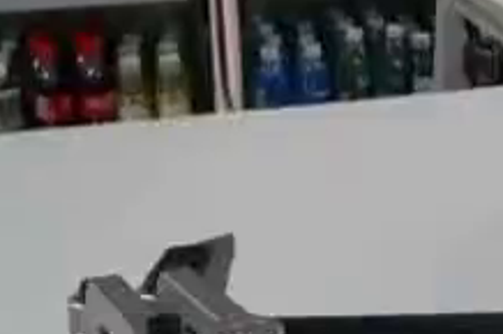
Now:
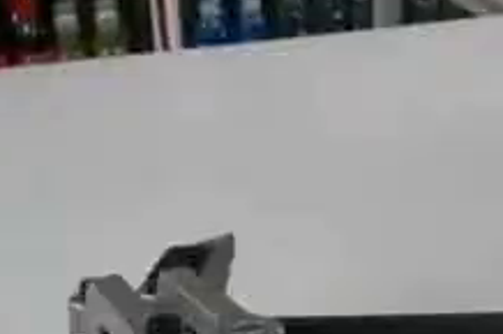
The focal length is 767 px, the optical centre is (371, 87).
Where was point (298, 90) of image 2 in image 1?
[358, 159]
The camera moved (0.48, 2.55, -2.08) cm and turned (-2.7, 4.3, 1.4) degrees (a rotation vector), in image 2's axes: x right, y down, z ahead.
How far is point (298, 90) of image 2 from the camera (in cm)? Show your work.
Match in image 1: (358, 159)
Lens distortion: small
Without the rotation = (358, 159) rotated by (2.7, -4.3, -1.4) degrees = (302, 124)
Disparity in y = 124 − 90 = 34 px
Pixels from centre = 124 − 87 = 37 px
Depth = (focal length × move down − pixels from centre × move ahead) / disparity = (767 × 2.55 − 37 × (-2.08)) / 34 = (1955.85 − (-76.96)) / 34 = 2032.81 / 34 = 59.8 cm
